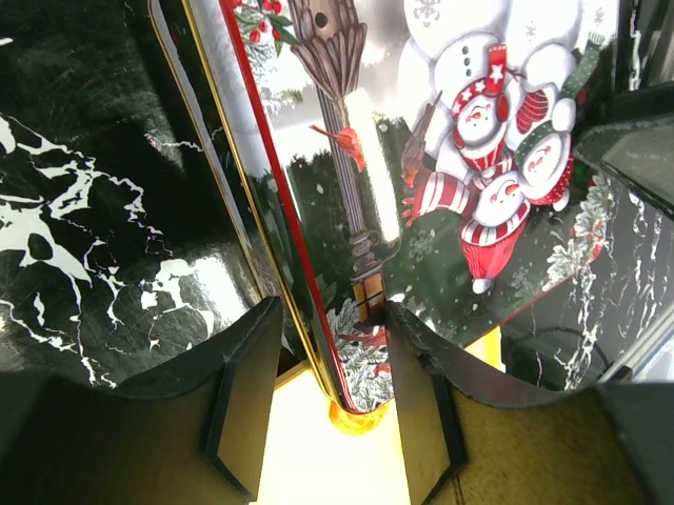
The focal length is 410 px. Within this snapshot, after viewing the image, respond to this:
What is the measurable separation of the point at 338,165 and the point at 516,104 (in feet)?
0.259

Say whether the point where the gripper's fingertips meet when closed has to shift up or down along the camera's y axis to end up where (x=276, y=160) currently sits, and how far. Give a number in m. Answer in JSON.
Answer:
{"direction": "up", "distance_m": 0.045}

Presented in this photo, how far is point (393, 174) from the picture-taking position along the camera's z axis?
13.1 cm

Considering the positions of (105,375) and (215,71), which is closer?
(215,71)

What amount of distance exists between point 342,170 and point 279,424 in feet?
0.518

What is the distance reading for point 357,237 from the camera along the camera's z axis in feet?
0.430

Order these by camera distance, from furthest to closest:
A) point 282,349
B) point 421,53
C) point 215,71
point 282,349 > point 421,53 > point 215,71

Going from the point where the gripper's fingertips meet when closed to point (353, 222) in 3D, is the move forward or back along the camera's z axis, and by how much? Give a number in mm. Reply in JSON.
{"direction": "back", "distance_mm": 21}

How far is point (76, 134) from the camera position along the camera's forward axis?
134mm

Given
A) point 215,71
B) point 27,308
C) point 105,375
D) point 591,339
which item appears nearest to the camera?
point 215,71

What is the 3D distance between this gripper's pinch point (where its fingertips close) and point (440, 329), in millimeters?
51

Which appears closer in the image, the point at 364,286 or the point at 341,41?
the point at 341,41

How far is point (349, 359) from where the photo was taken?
0.484 ft

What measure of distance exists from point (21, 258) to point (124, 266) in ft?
0.104

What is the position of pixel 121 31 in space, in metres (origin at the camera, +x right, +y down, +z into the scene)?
(-0.071, -0.074, 0.132)

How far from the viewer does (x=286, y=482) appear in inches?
9.46

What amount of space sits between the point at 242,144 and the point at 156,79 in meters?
0.060

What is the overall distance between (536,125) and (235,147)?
0.390ft

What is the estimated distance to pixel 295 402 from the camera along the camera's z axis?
0.731 ft

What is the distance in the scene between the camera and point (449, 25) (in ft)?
0.407

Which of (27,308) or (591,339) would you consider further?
(591,339)

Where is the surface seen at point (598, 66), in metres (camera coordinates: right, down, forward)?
(0.109, -0.079, 0.170)

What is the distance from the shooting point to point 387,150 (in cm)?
12.7

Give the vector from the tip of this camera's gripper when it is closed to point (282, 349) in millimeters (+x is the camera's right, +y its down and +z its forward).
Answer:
(-26, 28, 59)

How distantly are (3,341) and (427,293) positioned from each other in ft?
0.500

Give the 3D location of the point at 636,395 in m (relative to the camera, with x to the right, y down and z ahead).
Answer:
(0.027, 0.013, 0.037)

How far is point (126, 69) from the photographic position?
13.6 cm
